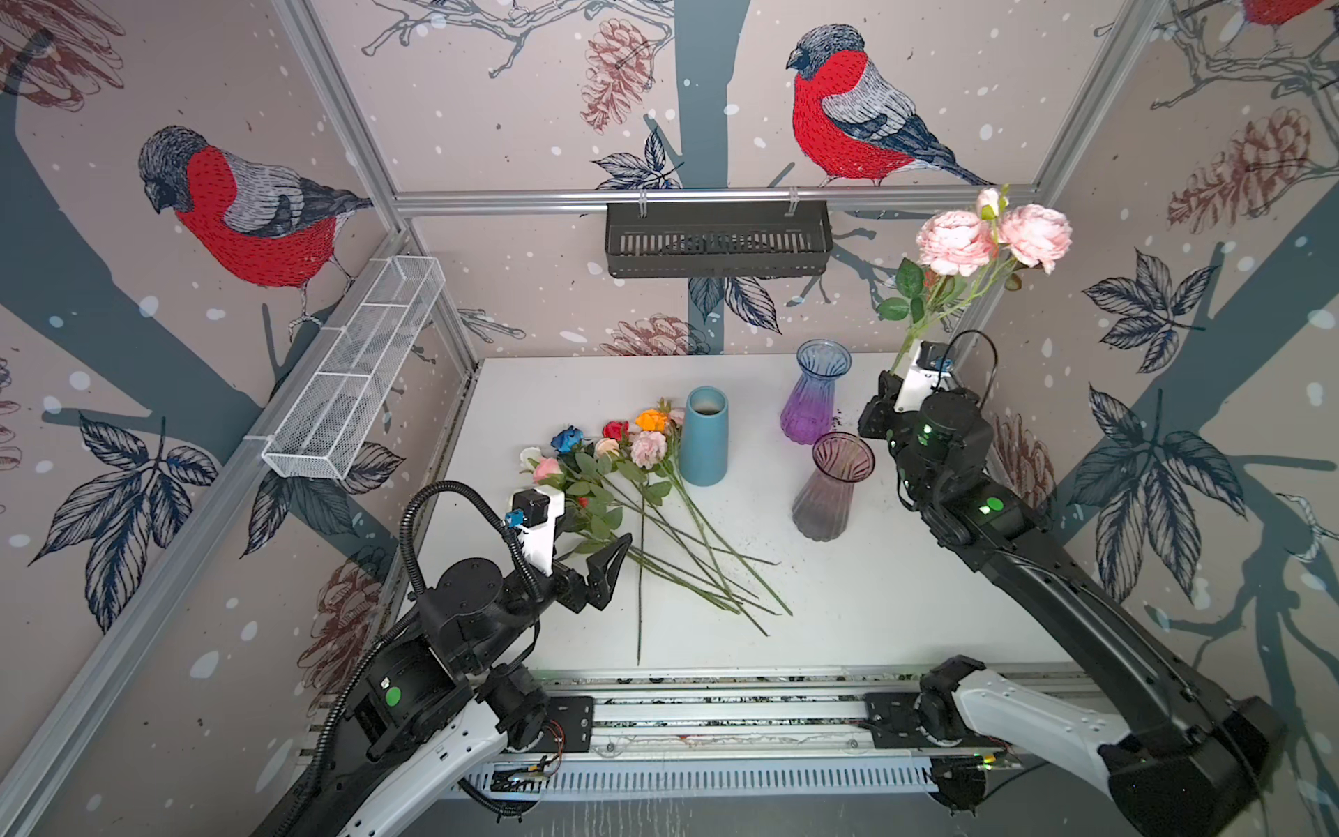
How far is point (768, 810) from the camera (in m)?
0.682
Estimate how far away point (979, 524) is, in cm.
50.2
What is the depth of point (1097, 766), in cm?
46.3
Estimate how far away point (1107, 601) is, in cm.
44.9
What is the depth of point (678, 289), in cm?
115.4
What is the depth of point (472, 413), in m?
1.167
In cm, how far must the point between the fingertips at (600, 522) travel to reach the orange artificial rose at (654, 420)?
44.1
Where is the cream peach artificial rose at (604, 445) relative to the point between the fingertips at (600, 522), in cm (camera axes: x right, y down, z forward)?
-5.5, -6.6, 38.8
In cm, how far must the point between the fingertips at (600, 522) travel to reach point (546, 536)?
11.2
